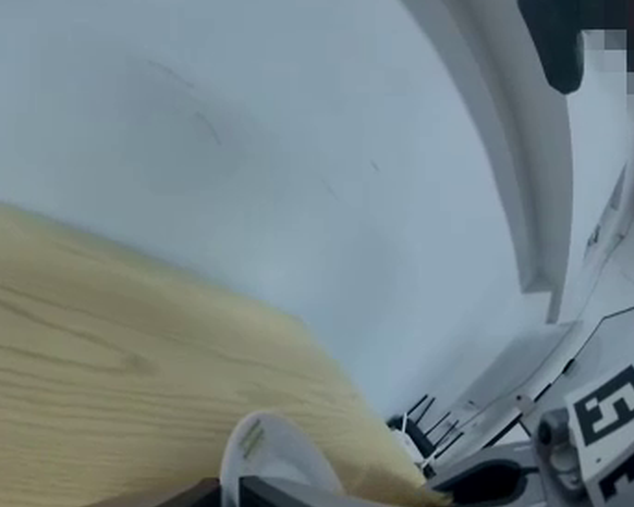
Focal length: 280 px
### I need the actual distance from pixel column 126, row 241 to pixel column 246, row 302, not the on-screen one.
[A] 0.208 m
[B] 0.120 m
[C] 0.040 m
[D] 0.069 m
A

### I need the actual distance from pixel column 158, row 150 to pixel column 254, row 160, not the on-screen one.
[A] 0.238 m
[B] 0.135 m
B

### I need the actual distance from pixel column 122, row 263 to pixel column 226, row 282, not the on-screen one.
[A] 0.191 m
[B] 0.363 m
A

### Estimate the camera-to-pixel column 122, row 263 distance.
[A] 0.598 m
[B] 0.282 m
B

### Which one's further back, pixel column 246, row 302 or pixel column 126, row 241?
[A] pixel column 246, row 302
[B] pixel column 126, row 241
A

